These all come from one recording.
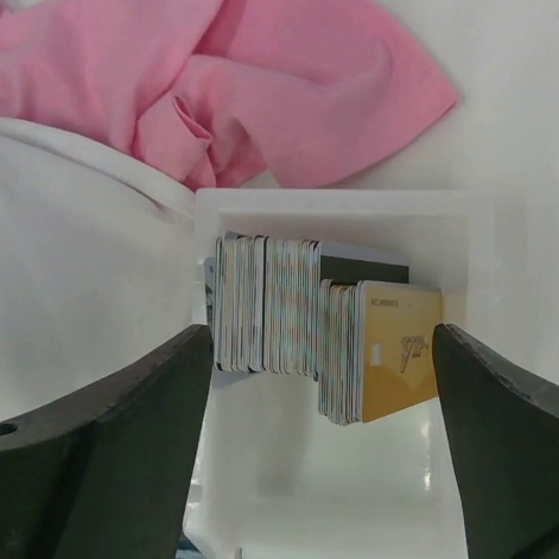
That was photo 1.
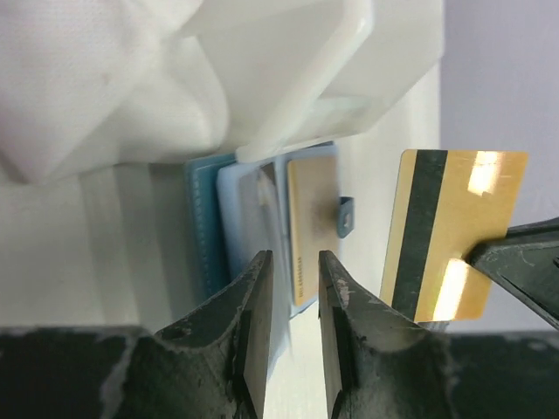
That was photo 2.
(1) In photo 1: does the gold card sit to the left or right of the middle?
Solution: right
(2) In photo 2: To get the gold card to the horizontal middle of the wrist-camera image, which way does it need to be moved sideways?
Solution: left
